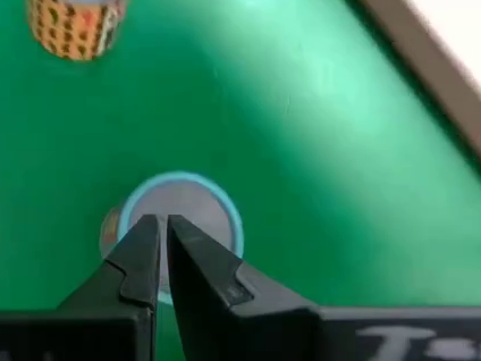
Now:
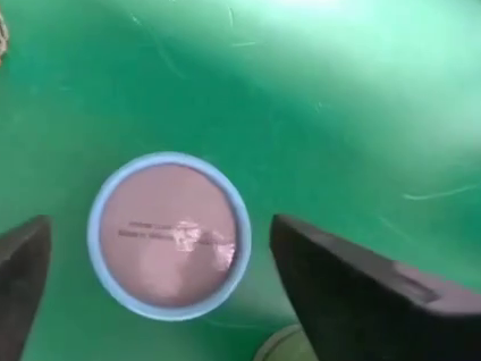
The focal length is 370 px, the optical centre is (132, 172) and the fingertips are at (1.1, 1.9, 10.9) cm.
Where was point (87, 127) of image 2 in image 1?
[144, 134]
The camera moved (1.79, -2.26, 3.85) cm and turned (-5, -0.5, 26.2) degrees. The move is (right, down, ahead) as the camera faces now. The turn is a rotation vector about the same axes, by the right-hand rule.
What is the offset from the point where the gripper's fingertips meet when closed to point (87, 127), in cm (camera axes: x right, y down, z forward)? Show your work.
Match in image 1: (144, 134)
Lens distortion: small
Corrected for the turn = (144, 134) rotated by (5, 0.5, -26.2) degrees = (122, 100)
Shift in x = 122 - 87 = 35 px
Pixels from centre = 122 - 132 = -10 px
Depth = (focal length * move right - pixels from centre * move ahead) / shift = (370 * 1.79 - (-10) * 3.85) / 35 = (662.3 - (-38.5)) / 35 = 700.8 / 35 = 20.0 cm
Right of the camera = (x - centre x) * depth / focal length = (87 - 132) * 20.0 / 370 = -2.4 cm
Down from the camera = (y - centre y) * depth / focal length = (127 - 172) * 20.0 / 370 = -2.4 cm
Offset = (right, down, depth) - fingertips = (-2.4, -2.4, 20.0) - (1.1, 1.9, 10.9) = (-3.5, -4.3, 9.1) cm
Between the fingers? no
